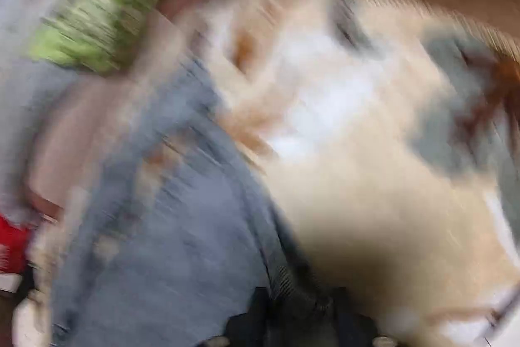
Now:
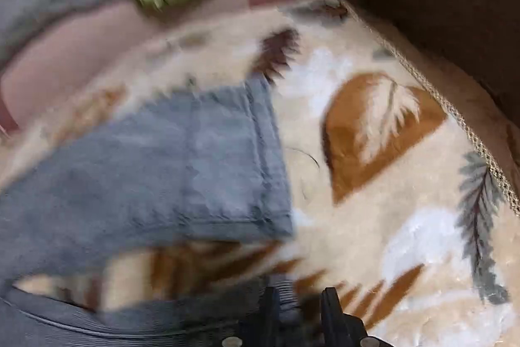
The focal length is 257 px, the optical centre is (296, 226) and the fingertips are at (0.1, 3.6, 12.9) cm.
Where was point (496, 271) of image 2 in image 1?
[366, 28]
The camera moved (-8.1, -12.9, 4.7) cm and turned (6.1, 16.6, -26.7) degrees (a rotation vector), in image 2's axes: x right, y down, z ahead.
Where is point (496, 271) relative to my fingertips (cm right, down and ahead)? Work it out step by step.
In image 1: (366, 28)
Lens distortion: too large to triangulate
Depth by eye ≈ 13.9 cm
Right of the camera ≈ 14.2 cm
Down from the camera ≈ 3.2 cm
From the fingertips = (right, down, depth) - fingertips = (14.2, 3.2, 13.9) - (0.1, 3.6, 12.9) = (14.1, -0.4, 1.0) cm
Between the fingers? no
